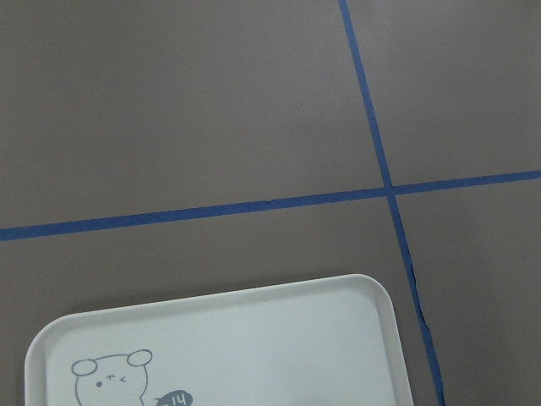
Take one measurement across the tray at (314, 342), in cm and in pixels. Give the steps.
Physical span: about 30.9 cm
Edges: (34, 340), (399, 340)
Span in the image = 399 - 34 = 365 px
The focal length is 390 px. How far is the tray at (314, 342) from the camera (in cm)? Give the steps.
Distance = focal length * physical span / span in the image = 390 * 30.9 / 365 = 33.0 cm
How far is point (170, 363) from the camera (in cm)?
32.3
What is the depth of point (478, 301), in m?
0.406
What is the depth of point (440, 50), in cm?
48.5
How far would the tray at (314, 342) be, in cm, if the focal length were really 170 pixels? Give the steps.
Distance = focal length * physical span / span in the image = 170 * 30.9 / 365 = 14.4 cm
